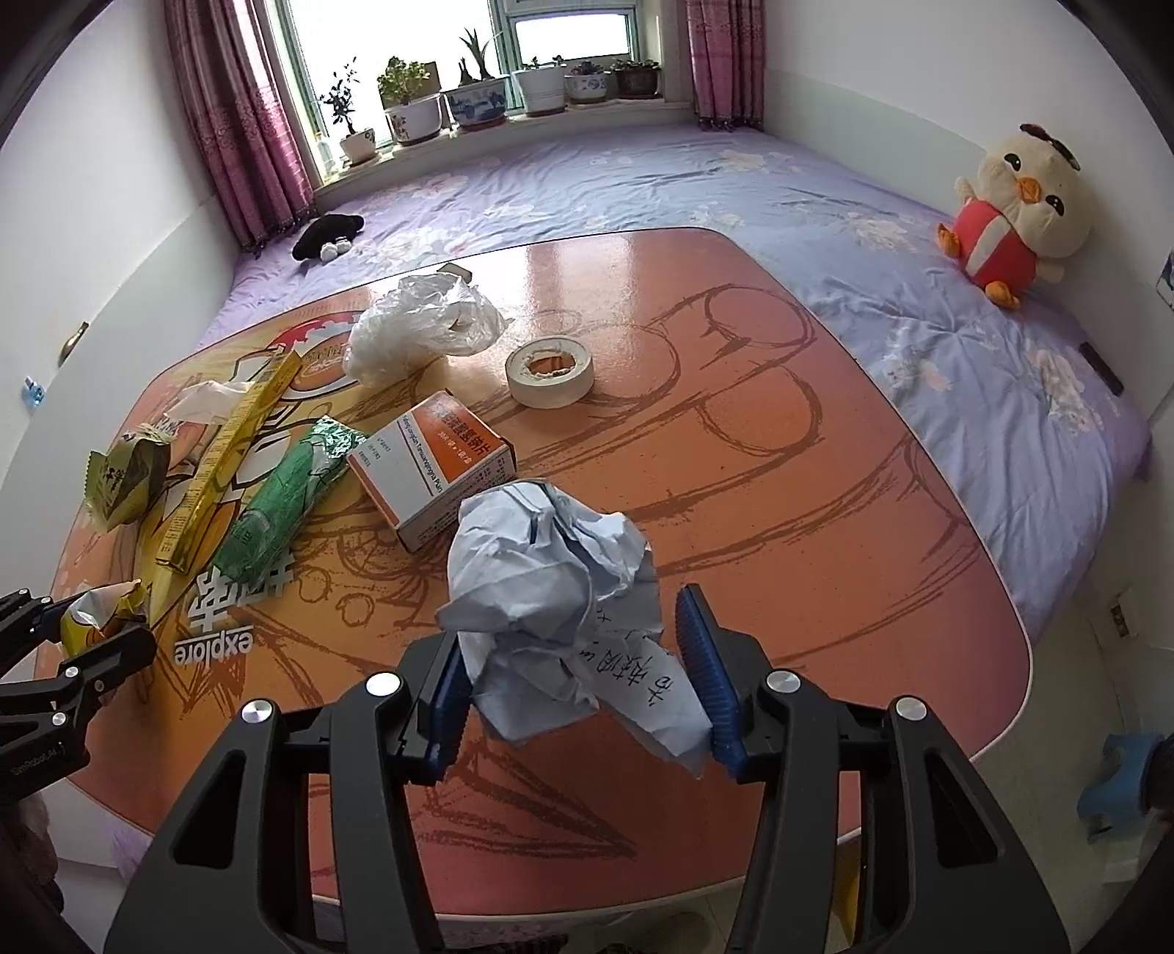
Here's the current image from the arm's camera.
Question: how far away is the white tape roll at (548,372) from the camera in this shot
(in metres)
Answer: 0.193

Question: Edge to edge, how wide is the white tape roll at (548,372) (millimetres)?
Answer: 37

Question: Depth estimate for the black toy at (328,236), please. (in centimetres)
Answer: 99.3

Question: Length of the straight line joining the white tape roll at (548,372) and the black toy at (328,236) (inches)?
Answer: 49.5

